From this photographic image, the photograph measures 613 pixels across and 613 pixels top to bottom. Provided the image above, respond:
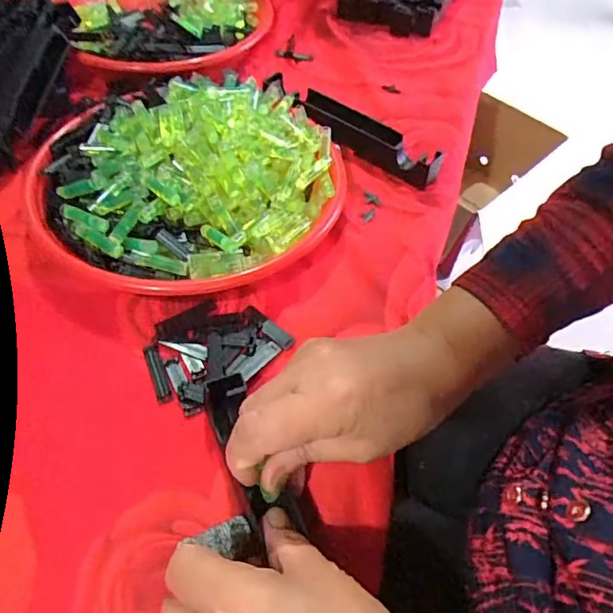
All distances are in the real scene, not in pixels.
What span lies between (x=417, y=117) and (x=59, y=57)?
36.9 cm

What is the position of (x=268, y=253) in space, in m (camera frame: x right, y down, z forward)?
(-0.028, -0.039, 0.391)

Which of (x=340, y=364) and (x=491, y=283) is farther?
(x=491, y=283)

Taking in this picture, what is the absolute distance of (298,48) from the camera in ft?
1.97

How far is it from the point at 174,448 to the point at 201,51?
1.388 feet

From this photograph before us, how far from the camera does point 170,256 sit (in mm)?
384

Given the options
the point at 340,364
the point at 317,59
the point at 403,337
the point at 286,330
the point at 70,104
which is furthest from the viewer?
the point at 317,59

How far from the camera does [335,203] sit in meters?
0.42

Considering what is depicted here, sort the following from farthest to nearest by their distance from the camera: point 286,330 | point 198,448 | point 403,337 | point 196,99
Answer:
point 196,99 → point 286,330 → point 198,448 → point 403,337

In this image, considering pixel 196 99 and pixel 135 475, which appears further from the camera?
pixel 196 99

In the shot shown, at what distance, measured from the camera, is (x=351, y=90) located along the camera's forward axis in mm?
575

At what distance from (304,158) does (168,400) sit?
9.18 inches

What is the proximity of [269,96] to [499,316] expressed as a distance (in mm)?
316

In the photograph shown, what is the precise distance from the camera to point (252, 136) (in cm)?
44.2

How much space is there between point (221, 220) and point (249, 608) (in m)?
0.27

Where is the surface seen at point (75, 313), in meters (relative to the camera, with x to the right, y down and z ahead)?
(-0.166, 0.005, 0.378)

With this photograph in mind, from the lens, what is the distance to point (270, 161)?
43.8cm

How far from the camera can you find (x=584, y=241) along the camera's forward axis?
301 mm

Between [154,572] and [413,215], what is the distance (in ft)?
1.10

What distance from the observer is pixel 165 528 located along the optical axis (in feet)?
0.99

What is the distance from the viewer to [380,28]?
0.65 m

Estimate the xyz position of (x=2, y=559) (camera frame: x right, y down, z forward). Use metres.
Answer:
(-0.172, 0.144, 0.299)
